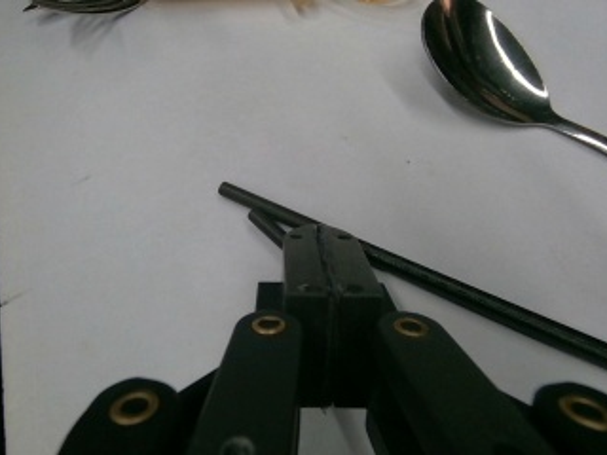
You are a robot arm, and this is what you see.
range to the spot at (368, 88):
0.14 metres
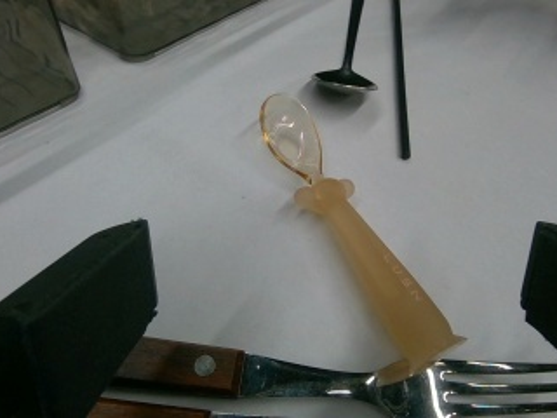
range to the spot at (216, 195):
0.16 metres
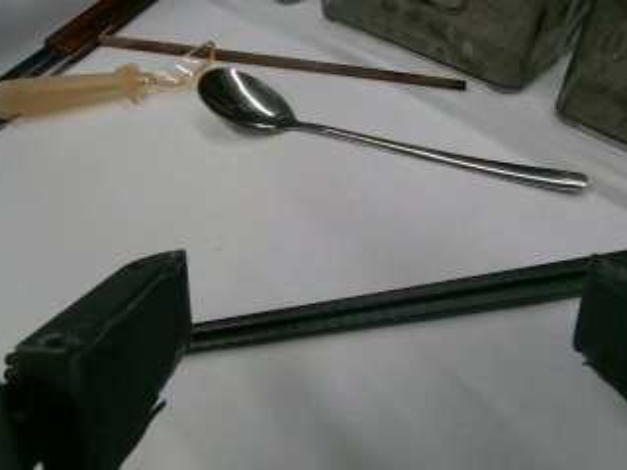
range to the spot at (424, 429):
0.12 metres
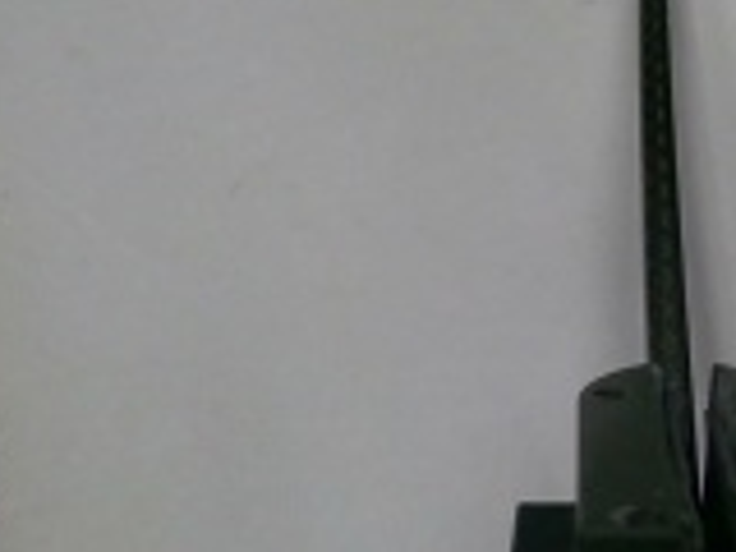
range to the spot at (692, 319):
0.13 metres
